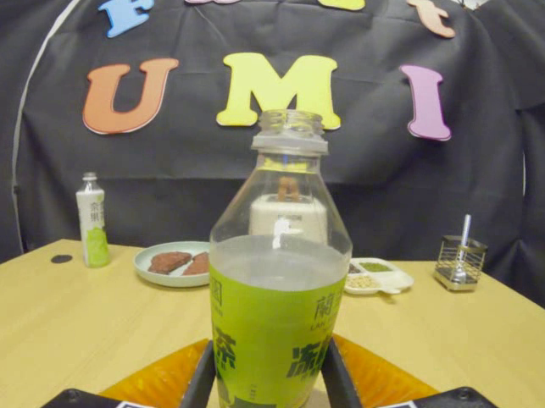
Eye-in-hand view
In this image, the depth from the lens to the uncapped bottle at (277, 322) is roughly 94 mm.
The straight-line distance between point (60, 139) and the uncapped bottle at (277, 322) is 911 mm.
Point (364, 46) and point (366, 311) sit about 864 mm from each other.
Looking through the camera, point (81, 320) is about 275 mm away.
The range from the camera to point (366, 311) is 360 mm.
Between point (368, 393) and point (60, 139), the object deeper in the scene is point (60, 139).
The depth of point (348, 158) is 709 mm.
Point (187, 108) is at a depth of 691 mm.
